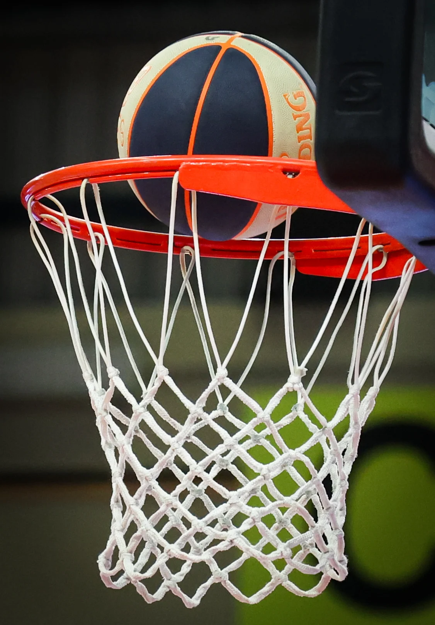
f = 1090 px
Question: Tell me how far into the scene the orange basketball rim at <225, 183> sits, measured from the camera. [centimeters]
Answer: I'd say 118 centimeters.

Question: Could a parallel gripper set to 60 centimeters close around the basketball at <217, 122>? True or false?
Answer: True

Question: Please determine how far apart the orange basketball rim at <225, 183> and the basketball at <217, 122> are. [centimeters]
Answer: ~11 centimeters

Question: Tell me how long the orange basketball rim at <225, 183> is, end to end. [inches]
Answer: It's about 18 inches long.

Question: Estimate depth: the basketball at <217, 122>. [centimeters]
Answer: The depth is 126 centimeters.

